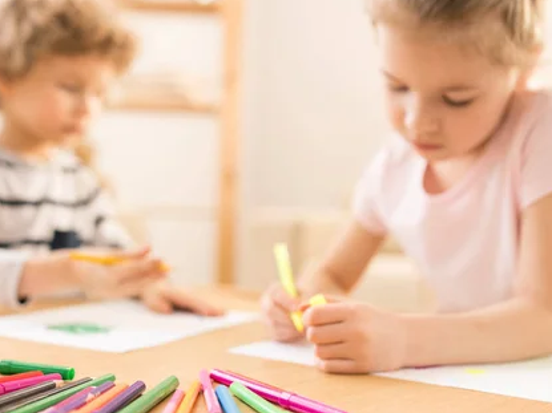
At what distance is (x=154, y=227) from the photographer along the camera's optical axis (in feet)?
11.4

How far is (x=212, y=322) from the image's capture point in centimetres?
94

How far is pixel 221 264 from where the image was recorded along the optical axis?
325 centimetres

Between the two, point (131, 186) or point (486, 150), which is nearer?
point (486, 150)

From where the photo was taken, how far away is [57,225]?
141 centimetres

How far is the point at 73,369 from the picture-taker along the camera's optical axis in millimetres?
603

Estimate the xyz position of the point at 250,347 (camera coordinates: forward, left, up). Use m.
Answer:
(0.79, 0.02, -0.13)

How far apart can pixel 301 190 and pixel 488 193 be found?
105 inches

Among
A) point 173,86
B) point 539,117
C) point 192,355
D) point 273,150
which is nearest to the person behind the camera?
point 192,355

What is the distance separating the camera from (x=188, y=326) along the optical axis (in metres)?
0.91

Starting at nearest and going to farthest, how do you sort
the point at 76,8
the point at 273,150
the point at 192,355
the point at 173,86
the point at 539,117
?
the point at 192,355, the point at 539,117, the point at 76,8, the point at 173,86, the point at 273,150

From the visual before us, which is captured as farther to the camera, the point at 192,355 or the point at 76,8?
the point at 76,8

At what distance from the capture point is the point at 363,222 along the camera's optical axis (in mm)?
1123

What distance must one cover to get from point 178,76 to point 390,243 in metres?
1.01

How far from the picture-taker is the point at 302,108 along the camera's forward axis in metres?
3.60

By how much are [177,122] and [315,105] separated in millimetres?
611

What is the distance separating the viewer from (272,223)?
8.19 ft

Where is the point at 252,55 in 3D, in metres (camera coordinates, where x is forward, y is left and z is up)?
(3.64, 0.11, 0.67)

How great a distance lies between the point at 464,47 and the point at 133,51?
0.85 meters

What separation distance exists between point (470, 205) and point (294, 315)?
12.1 inches

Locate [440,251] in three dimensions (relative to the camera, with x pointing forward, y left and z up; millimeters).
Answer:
(1019, -201, -55)

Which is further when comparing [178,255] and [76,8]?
[178,255]

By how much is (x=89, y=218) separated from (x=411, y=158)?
25.5 inches
